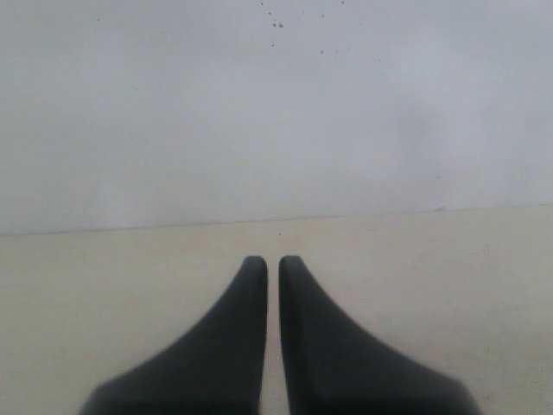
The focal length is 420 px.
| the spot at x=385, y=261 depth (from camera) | 0.648 m |
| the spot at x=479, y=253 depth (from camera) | 0.674 m |
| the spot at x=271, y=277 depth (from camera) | 0.100 m |
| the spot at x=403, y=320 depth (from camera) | 0.528 m |
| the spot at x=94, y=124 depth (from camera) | 0.641 m |
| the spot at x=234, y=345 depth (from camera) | 0.069 m |
